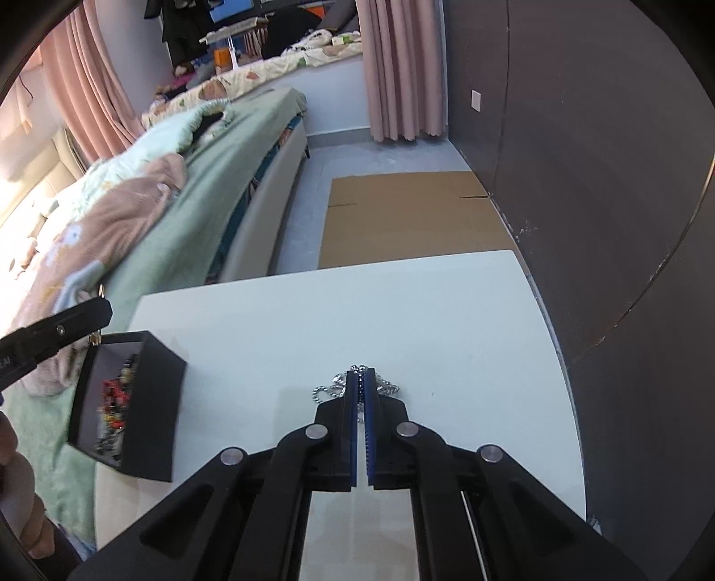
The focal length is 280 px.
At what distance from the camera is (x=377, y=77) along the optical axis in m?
1.015

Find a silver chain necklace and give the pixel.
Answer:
[330, 391]

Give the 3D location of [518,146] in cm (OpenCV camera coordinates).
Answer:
(52.9, -52.2, 67.6)

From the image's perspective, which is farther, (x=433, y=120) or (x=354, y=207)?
(x=433, y=120)

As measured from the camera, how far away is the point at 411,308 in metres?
0.222

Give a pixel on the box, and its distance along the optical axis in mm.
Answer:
(147, 393), 160 mm

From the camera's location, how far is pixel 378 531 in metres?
0.130

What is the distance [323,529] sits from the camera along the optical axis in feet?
0.442

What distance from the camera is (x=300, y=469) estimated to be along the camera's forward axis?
6.2cm

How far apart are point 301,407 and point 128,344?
17.3 cm

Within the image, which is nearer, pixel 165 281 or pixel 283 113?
pixel 165 281

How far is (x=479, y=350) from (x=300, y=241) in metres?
0.903

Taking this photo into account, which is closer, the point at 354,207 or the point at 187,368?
the point at 187,368

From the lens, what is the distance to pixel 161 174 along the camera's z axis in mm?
441

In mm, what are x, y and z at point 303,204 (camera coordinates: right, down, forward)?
(-236, -443, 1138)

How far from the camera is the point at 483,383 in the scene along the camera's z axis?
176 millimetres

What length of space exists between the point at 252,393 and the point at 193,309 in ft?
0.425

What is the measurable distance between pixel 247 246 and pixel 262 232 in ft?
0.393

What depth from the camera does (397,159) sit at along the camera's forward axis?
129.5 centimetres
